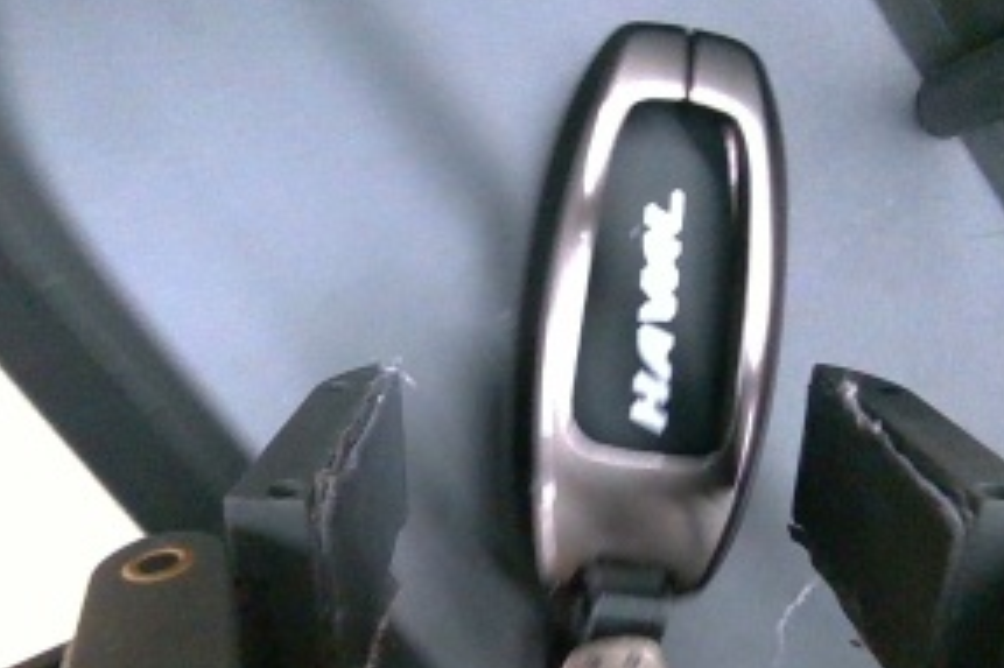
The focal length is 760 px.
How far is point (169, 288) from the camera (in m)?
0.132
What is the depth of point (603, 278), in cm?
12.4
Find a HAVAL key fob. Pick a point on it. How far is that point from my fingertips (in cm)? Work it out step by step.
Where the fingertips would meet: at (601, 439), depth ≈ 11.2 cm
HAVAL key fob: at (662, 229), depth ≈ 12.4 cm
Ahead = object depth − fingertip depth = 12.4 − 11.2 = 1.2 cm
Right of the fingertips ≈ 1.1 cm
Down from the fingertips ≈ -3.4 cm
Total distance = √(ahead² + right² + down²) = √(1.2² + 1.1² + (-3.4)²) = 3.8 cm
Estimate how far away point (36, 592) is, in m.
0.135
